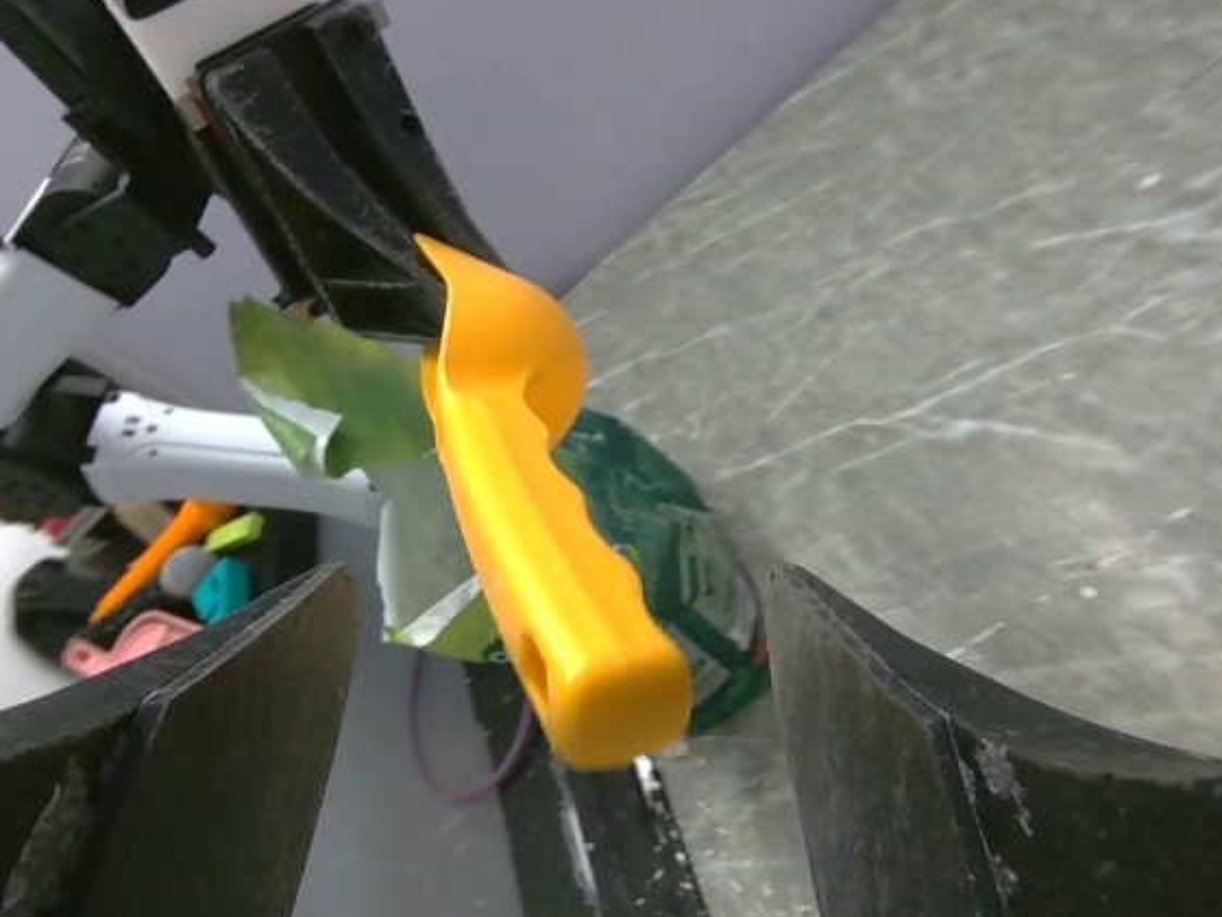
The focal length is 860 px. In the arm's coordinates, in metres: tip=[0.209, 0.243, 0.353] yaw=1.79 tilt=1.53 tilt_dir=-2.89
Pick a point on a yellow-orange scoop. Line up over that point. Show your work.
Yellow-orange scoop: at (606, 678)
Going straight down, the gripper lands at: (560, 578)
Offset right in the image ≈ 0.011 m
Offset up in the image ≈ -0.022 m
Image right, in the arm's axes = (cos(yaw), sin(yaw)) = (cos(1.79), sin(1.79)) = (-0.217, 0.976)
Image up, in the arm's axes = (-sin(yaw), cos(yaw)) = (-0.976, -0.217)
Move = offset right · image right + offset up · image up = 0.011 · (-0.217, 0.976) + (-0.022) · (-0.976, -0.217) = (0.019, 0.016) m
Goal = tip + move = (0.209, 0.243) + (0.019, 0.016) = (0.228, 0.259) m
Distance to move = √(0.019² + 0.016²) = 0.025 m
Lined up before the move (within 0.02 m)? 0.025 ≥ 0.02, so no
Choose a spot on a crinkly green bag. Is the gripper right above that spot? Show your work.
Crinkly green bag: at (310, 377)
Going straight down, the gripper lands at: (560, 578)
Offset right in the image ≈ -0.208 m
Offset up in the image ≈ 0.206 m
Image right, in the arm's axes = (cos(yaw), sin(yaw)) = (cos(1.79), sin(1.79)) = (-0.217, 0.976)
Image up, in the arm's axes = (-sin(yaw), cos(yaw)) = (-0.976, -0.217)
Move = offset right · image right + offset up · image up = -0.208 · (-0.217, 0.976) + 0.206 · (-0.976, -0.217) = (-0.156, -0.248) m
Goal = tip + move = (0.209, 0.243) + (-0.156, -0.248) = (0.053, -0.005) m
Distance to move = √((-0.156)² + (-0.248)²) = 0.293 m
Lined up (within 0.02 m)? 0.293 ≥ 0.02, so no
